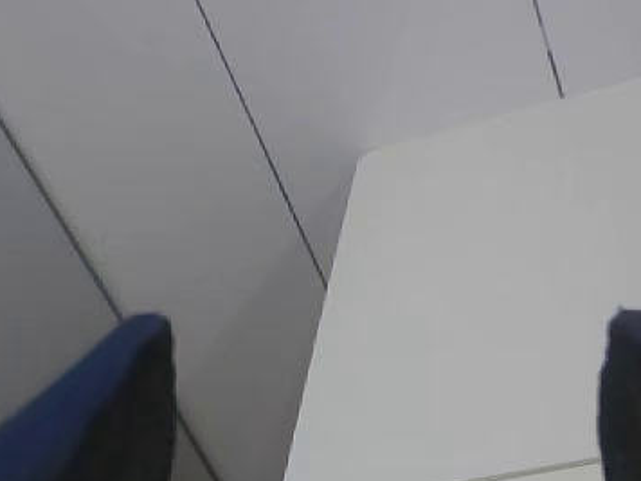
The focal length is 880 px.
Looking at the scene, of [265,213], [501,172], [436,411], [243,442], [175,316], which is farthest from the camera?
[243,442]

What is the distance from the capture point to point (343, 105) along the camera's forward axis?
1116mm

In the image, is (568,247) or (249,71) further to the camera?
(249,71)

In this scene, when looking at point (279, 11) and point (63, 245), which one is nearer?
point (279, 11)

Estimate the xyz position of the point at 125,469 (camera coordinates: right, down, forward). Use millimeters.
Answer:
(-22, 25, 104)

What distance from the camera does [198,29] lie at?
1077 millimetres

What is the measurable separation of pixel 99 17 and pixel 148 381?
104.4 cm

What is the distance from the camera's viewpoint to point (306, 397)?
2.613 ft

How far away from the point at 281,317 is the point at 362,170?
0.988ft

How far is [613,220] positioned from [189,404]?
0.82 meters

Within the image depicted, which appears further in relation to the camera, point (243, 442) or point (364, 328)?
point (243, 442)

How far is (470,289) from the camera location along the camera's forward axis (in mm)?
831

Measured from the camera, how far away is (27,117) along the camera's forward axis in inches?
46.24

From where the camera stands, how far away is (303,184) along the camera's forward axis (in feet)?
3.90

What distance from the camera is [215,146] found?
3.839ft

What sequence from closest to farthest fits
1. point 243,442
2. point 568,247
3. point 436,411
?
point 436,411, point 568,247, point 243,442

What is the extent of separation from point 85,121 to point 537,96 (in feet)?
1.92

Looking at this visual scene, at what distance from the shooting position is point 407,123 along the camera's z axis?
44.07 inches

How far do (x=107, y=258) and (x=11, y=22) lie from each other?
36.1cm

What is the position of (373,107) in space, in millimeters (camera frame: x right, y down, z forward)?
(67, -169, 1111)

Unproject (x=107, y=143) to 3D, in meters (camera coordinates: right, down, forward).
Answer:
(-0.282, -0.130, 1.184)

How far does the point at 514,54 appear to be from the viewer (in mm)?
1050

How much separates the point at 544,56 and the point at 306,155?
0.33 metres
